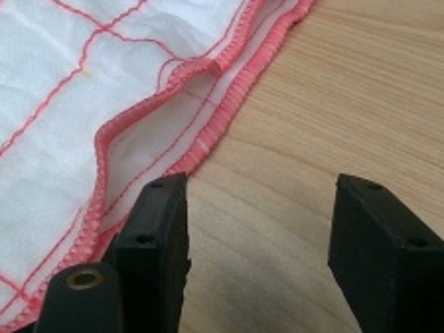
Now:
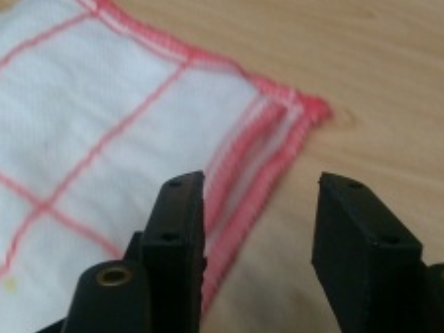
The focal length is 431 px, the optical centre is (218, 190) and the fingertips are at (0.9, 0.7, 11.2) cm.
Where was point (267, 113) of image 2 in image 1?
out of view
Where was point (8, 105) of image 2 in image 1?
out of view
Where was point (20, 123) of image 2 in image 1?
out of view
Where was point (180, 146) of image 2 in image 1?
out of view
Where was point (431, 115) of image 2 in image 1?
out of view
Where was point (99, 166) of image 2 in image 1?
[146, 11]
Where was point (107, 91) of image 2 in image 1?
out of view
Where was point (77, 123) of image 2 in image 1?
out of view
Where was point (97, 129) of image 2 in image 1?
out of view
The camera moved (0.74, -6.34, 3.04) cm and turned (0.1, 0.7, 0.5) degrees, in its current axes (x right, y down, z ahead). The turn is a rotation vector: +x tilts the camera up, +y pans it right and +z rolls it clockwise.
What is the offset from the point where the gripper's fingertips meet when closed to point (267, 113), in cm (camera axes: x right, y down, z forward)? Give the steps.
Same point in image 1: out of view, so can't triangulate
Depth: about 14.5 cm
Right of the camera = (x - centre x) * depth / focal length = (267 - 218) * 14.5 / 431 = 1.6 cm
Down from the camera = (y - centre y) * depth / focal length = (113 - 190) * 14.5 / 431 = -2.6 cm
Offset = (right, down, depth) - fingertips = (1.6, -2.6, 14.5) - (0.9, 0.7, 11.2) = (0.7, -3.3, 3.3) cm
Between the fingers? no
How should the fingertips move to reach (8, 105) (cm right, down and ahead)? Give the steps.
Same point in image 1: out of view, so can't triangulate
Depth: about 14.1 cm
Right of the camera = (x - centre x) * depth / focal length = (8 - 218) * 14.1 / 431 = -6.9 cm
Down from the camera = (y - centre y) * depth / focal length = (105 - 190) * 14.1 / 431 = -2.8 cm
Offset = (right, down, depth) - fingertips = (-6.9, -2.8, 14.1) - (0.9, 0.7, 11.2) = (-7.8, -3.5, 2.9) cm
Between the fingers? no
